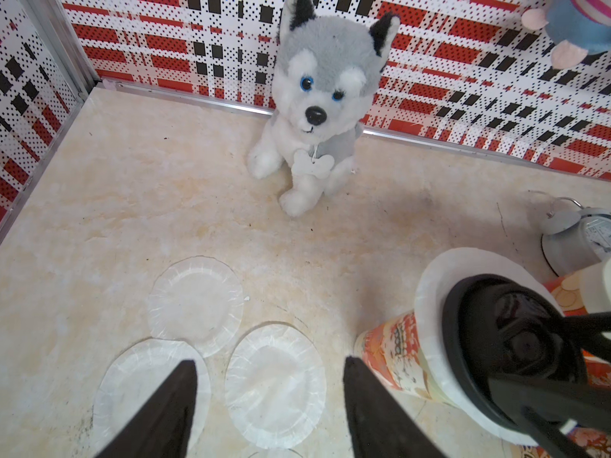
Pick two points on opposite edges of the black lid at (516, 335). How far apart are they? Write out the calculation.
Actual span: about 7.8 cm
Endpoints: (456, 377), (556, 309)
Span in the image = sqrt((556 - 456)^2 + (377 - 309)^2) = 121 px
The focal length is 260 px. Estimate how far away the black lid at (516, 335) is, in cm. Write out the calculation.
Depth = focal length * actual span / span in the image = 260 * 7.8 / 121 = 16.8 cm
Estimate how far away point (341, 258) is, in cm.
38.4
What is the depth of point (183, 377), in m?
0.083
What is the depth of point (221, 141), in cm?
45.1
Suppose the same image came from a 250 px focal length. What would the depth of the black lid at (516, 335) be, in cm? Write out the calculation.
Depth = focal length * actual span / span in the image = 250 * 7.8 / 121 = 16.1 cm
